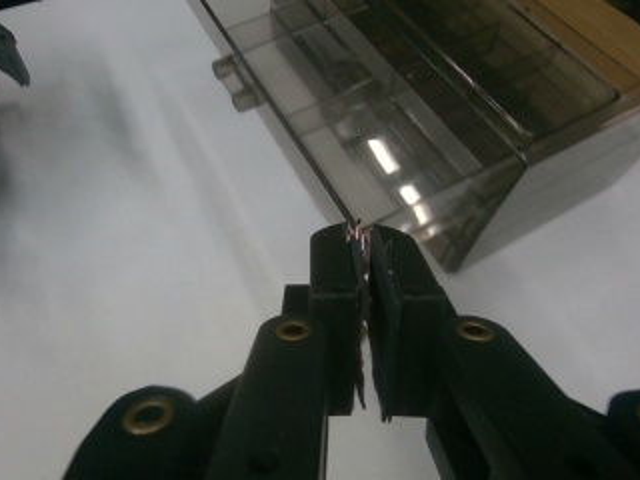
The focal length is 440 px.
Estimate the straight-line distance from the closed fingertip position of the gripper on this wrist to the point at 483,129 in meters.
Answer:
0.106

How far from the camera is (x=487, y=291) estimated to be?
9.98 inches

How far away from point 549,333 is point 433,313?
0.203 m

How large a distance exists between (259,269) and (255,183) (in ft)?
0.205

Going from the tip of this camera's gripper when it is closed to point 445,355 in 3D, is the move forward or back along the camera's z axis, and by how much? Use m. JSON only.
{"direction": "back", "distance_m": 0.044}

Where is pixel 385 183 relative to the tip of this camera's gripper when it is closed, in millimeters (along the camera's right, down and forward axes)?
(34, -43, 167)

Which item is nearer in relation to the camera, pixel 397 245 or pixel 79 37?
pixel 397 245

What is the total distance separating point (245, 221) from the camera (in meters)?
0.274

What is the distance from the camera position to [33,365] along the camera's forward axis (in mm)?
231

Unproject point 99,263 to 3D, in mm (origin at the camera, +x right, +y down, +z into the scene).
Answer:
(-133, 14, 259)

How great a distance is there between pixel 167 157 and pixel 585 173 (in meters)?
0.252

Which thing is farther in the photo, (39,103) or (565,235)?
(39,103)

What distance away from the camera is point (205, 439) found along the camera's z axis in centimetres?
6.0

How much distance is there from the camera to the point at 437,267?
26.0 cm

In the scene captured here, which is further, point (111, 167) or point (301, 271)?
point (111, 167)

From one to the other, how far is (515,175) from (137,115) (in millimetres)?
262

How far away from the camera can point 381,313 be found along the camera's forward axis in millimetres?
82

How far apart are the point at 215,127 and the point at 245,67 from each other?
0.372ft

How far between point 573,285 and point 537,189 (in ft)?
0.294

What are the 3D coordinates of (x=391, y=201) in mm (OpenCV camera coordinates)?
(46, -25, 281)

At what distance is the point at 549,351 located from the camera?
0.780 ft

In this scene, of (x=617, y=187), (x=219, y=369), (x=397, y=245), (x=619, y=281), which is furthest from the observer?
(x=617, y=187)

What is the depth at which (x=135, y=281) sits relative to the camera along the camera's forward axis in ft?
0.834

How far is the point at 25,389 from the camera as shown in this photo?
225 mm

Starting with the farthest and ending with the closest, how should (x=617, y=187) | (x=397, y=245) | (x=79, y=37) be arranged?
(x=79, y=37)
(x=617, y=187)
(x=397, y=245)

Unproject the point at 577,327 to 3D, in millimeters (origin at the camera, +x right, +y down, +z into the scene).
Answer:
(144, 49, 244)

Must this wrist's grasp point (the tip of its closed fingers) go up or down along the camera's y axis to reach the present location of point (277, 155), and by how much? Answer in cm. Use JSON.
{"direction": "up", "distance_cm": 6.5}
